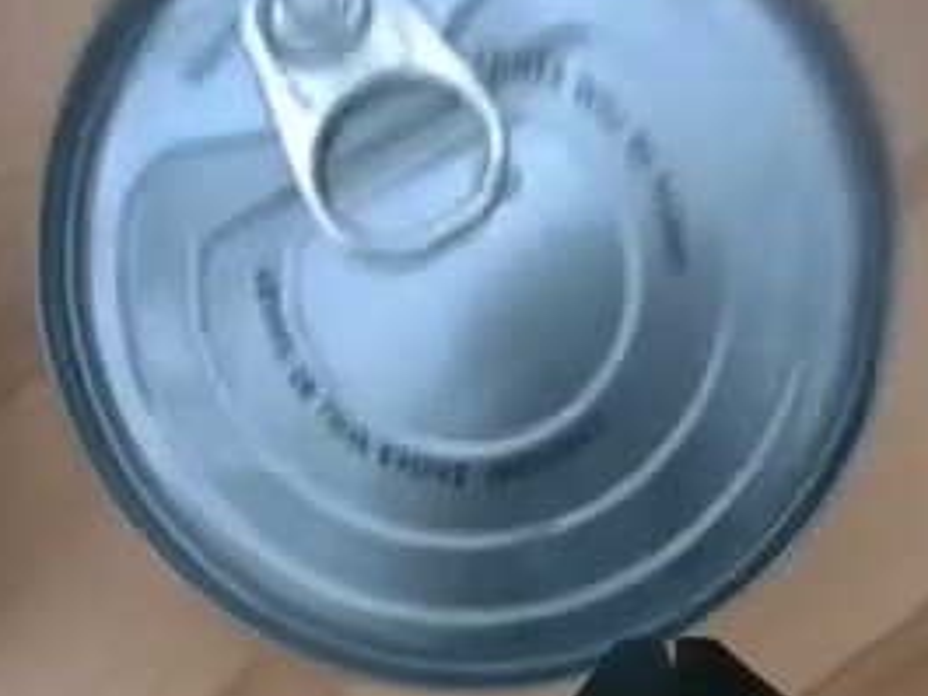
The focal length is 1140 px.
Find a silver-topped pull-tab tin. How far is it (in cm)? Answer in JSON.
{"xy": [474, 278], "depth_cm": 13.5}
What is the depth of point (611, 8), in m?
0.13
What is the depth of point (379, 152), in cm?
13.3
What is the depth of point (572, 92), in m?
0.13
